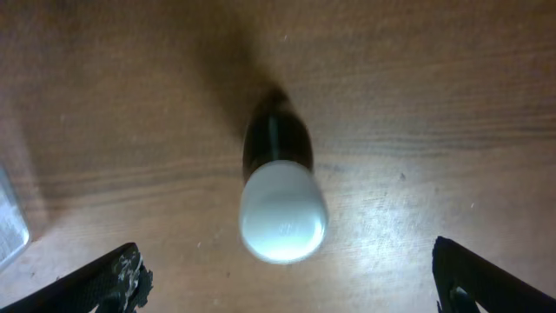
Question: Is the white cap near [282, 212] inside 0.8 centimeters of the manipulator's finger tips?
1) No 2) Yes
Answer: 1

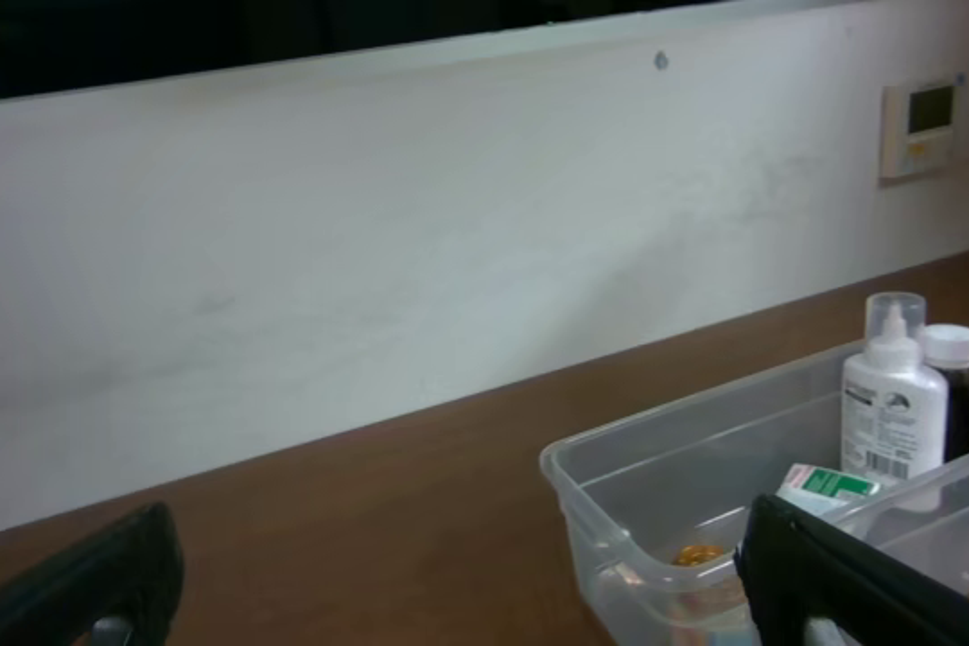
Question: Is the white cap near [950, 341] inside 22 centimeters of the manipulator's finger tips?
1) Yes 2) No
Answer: 2

